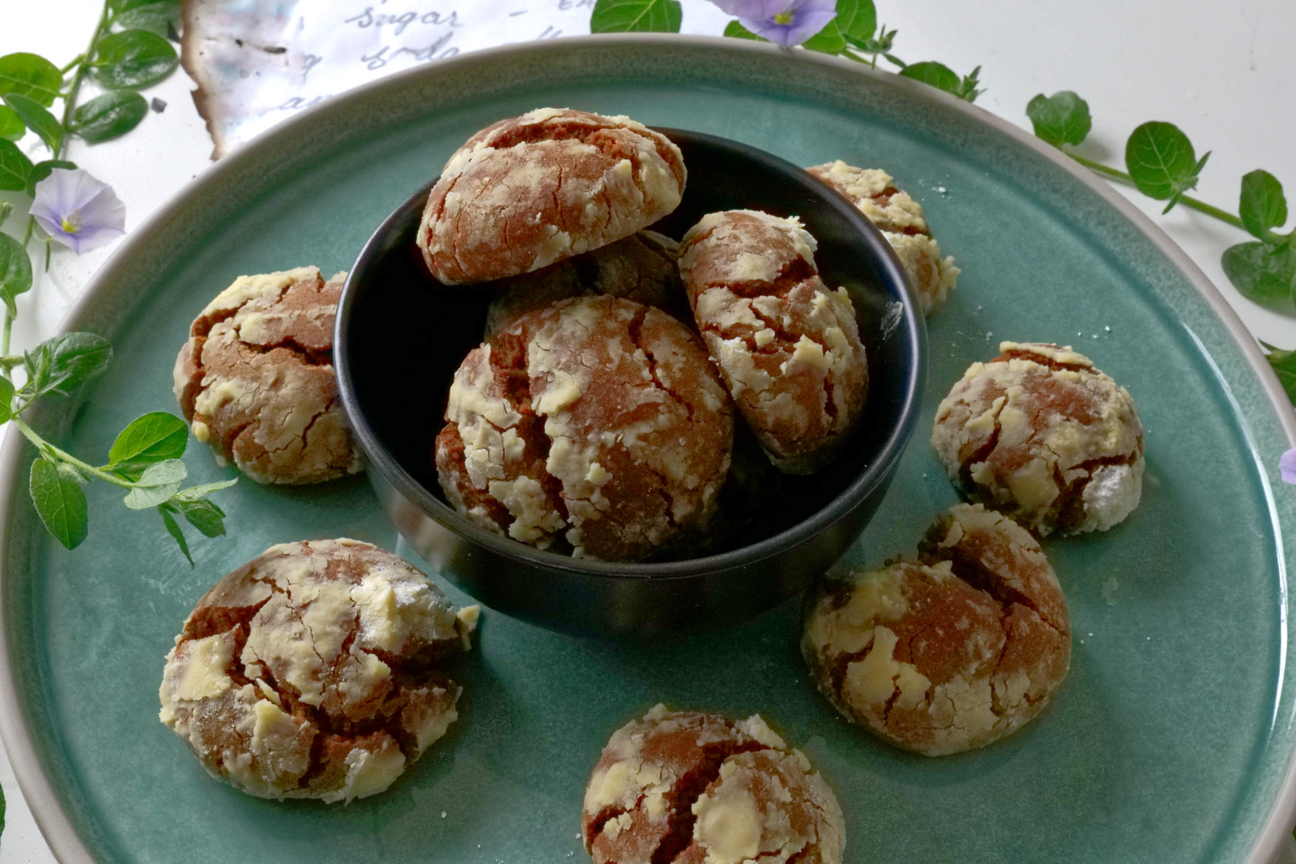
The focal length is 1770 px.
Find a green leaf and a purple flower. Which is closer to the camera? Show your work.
Green leaf: pixel (59, 503), depth ≈ 34.0 cm
Purple flower: pixel (78, 210), depth ≈ 41.2 cm
Compare the depths: 34.0 < 41.2
Closer to the camera: green leaf
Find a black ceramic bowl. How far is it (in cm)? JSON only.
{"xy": [629, 596], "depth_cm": 30.8}
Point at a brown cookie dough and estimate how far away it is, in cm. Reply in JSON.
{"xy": [315, 671], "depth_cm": 32.1}
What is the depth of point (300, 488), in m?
0.365
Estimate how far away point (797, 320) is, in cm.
31.6
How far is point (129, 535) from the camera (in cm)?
35.7
